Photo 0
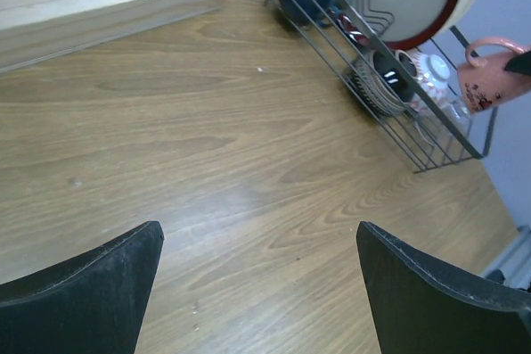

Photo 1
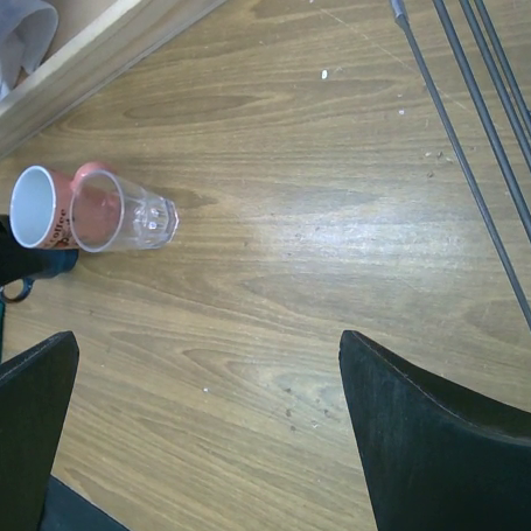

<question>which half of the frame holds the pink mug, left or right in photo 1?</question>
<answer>left</answer>
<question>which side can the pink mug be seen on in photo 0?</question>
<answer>right</answer>
